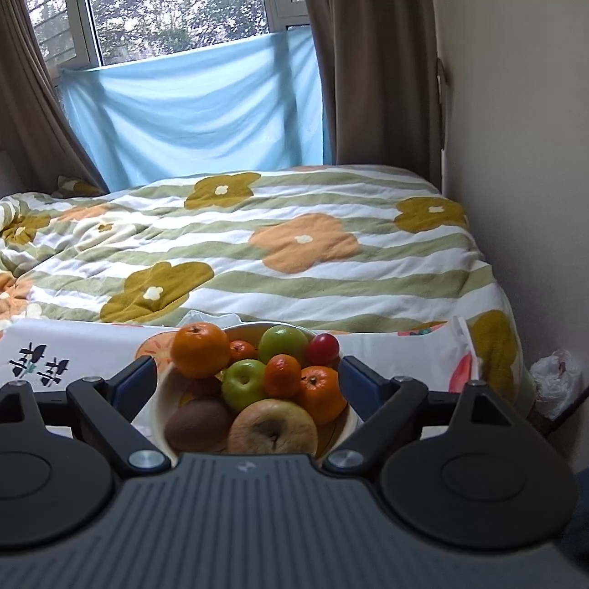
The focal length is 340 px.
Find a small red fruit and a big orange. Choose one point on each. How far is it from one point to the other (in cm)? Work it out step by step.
Small red fruit: pixel (323, 348), depth ≈ 31.4 cm
Big orange: pixel (201, 349), depth ≈ 31.7 cm
Difference in the image plane ≈ 11.6 cm
Depth difference = 31.7 - 31.4 = 0.3 cm
Distance = sqrt(difference in the image plane^2 + depth difference^2) = sqrt(11.6^2 + 0.3^2) = 11.6 cm
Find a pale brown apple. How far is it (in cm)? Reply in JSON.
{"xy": [272, 429], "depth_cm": 24.1}
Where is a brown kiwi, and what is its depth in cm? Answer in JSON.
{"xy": [197, 424], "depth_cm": 28.6}
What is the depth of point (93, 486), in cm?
4.6
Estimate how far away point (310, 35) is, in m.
1.182
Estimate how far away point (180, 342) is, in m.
0.325
